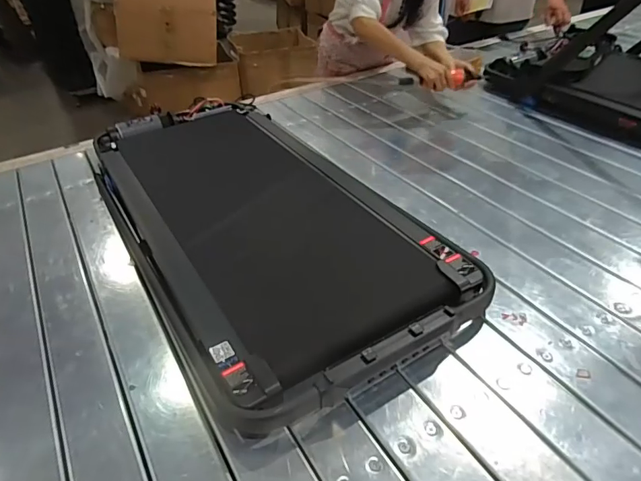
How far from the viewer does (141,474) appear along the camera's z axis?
0.62m

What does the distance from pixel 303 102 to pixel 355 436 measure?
137.4cm

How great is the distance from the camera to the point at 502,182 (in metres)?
1.28

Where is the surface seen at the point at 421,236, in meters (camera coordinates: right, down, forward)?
(0.203, -0.007, 0.929)

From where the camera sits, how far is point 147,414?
0.69m

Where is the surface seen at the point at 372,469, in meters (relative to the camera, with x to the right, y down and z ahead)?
(0.070, 0.316, 0.630)

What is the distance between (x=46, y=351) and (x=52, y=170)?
2.637 feet

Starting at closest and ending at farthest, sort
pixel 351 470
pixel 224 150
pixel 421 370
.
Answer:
pixel 351 470 < pixel 421 370 < pixel 224 150

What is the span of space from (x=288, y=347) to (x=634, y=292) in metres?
0.69

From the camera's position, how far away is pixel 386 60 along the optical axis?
2065 millimetres

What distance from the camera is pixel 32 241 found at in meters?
1.07

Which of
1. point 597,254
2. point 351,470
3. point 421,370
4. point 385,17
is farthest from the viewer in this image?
point 385,17

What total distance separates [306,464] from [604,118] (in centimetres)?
144.7

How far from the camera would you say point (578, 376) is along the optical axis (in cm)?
75.9

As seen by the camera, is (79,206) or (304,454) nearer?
(304,454)

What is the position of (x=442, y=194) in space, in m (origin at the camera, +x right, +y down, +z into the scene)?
(0.336, -0.128, 1.280)

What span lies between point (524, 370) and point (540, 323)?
0.12 metres

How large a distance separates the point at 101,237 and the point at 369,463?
0.81 meters

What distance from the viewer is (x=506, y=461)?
643 mm

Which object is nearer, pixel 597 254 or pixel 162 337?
pixel 162 337

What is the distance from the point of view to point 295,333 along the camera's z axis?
76.2 centimetres

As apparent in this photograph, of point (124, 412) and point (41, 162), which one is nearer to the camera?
point (124, 412)

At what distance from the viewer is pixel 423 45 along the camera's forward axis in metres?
1.80
